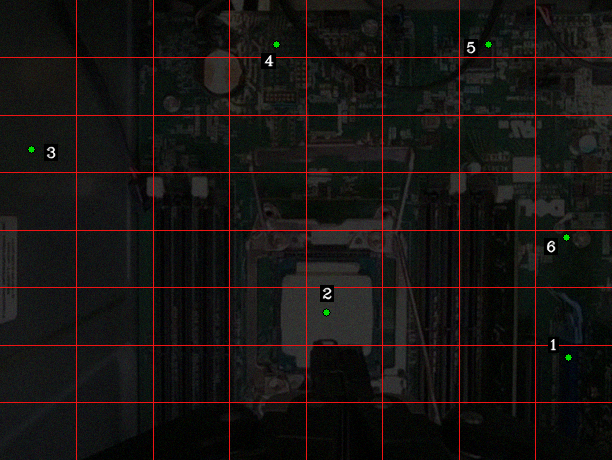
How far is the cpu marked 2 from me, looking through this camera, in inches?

9.6

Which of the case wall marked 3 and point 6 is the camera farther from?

point 6

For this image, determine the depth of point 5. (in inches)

9.6

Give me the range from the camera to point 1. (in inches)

9.6

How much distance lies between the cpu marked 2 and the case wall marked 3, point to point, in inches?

5.6

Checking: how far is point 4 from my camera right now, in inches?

9.6

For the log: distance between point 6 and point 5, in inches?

3.9

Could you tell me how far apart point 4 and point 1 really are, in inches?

7.9

